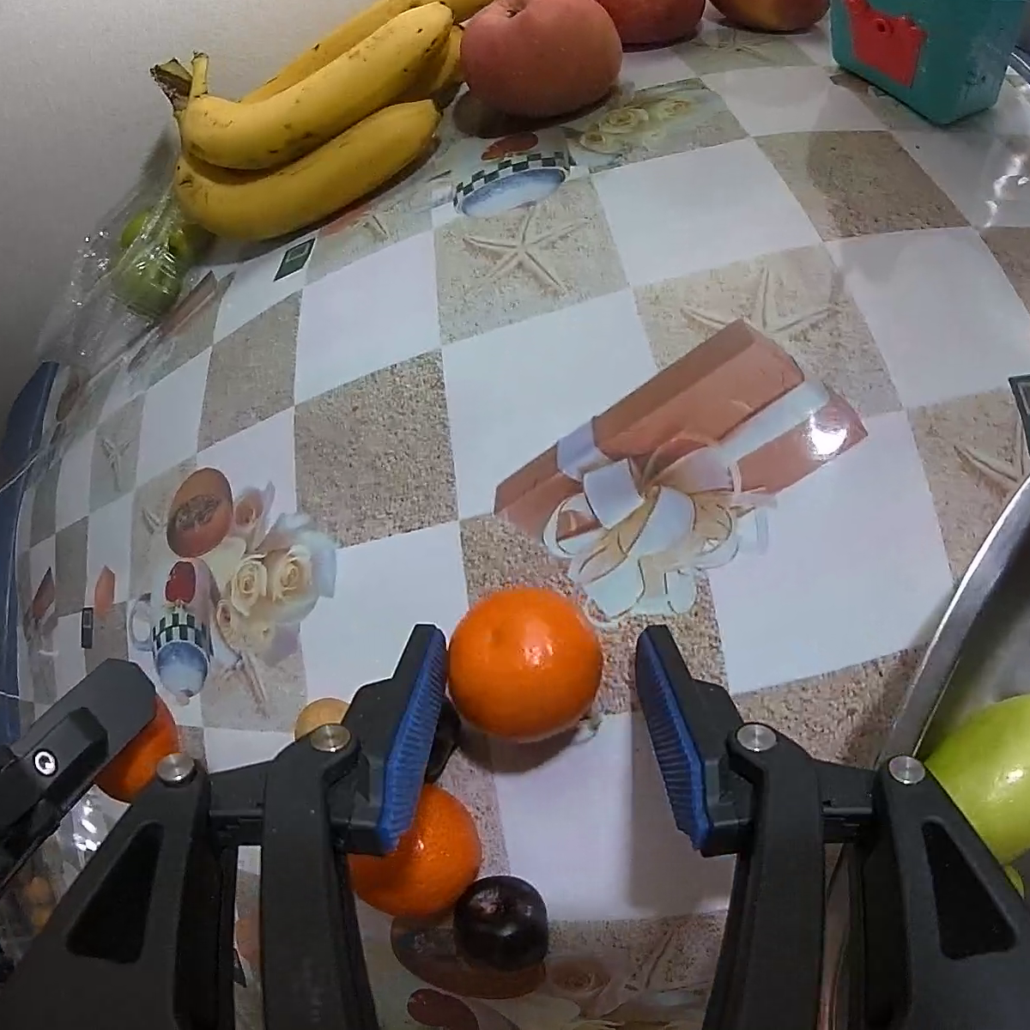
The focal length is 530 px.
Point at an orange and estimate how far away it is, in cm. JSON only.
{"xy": [526, 659], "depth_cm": 10.8}
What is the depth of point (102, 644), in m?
0.21
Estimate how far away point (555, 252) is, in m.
0.17
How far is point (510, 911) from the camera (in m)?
0.10
